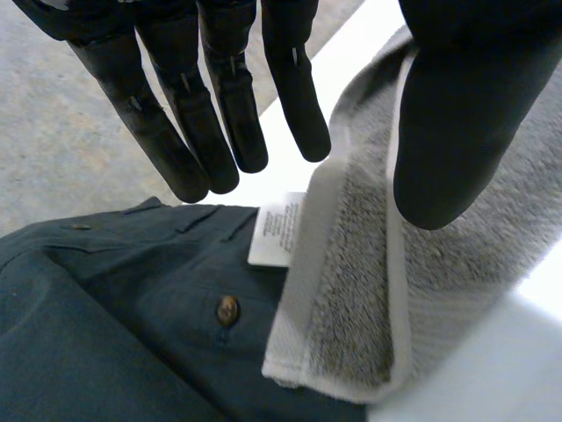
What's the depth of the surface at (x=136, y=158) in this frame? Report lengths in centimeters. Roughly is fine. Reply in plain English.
The estimated depth of the surface at (x=136, y=158) from the camera is 55 centimeters.
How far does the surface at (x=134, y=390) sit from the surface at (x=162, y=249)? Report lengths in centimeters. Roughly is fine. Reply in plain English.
The distance of the surface at (x=162, y=249) from the surface at (x=134, y=390) is about 13 centimeters.
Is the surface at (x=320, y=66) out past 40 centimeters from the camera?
Yes
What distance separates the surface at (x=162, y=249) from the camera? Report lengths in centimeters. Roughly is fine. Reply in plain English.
The z-distance from the camera to the surface at (x=162, y=249) is 25 centimeters.
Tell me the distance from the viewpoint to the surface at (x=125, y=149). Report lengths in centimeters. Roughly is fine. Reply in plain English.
From where the picture was taken, the surface at (x=125, y=149) is about 54 centimeters away.
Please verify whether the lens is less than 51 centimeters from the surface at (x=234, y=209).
Yes
